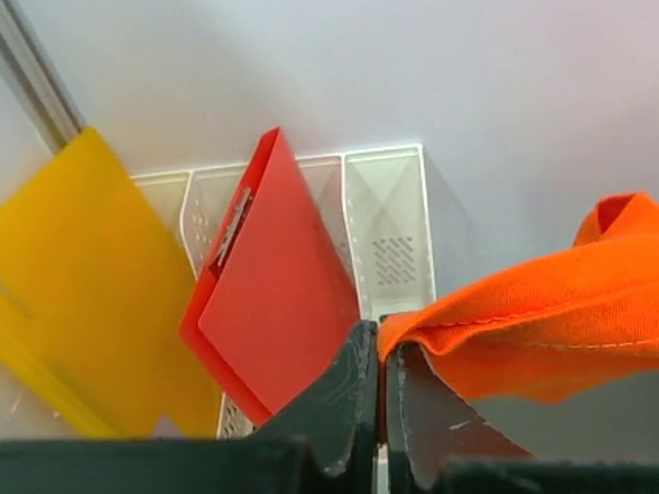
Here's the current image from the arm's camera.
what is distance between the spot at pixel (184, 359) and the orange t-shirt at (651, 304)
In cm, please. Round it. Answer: 55 centimeters
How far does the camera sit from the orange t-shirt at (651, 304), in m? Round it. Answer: 0.14 meters
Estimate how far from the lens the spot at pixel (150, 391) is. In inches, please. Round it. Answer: 22 inches
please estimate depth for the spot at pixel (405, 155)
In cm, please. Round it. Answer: 62 centimeters
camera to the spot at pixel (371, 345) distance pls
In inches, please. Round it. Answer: 5 inches
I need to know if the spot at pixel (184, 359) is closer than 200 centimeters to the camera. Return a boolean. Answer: True
